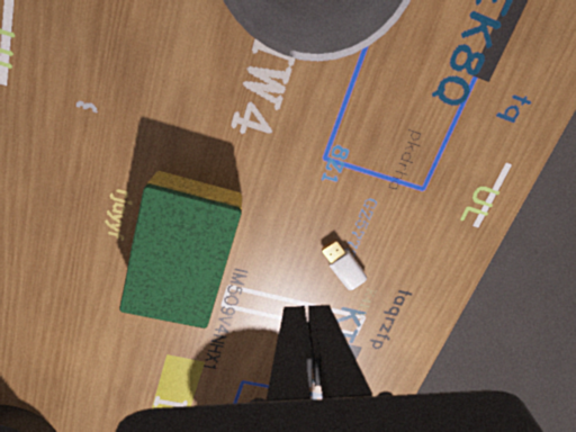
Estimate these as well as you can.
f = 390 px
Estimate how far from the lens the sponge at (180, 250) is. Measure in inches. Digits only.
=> 9.1
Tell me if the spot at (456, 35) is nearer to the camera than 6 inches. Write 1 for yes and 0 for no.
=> 0
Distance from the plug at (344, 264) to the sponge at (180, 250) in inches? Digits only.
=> 4.4
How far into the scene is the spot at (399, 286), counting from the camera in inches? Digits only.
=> 11.6
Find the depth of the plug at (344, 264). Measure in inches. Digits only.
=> 10.8
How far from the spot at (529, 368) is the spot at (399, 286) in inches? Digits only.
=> 16.5
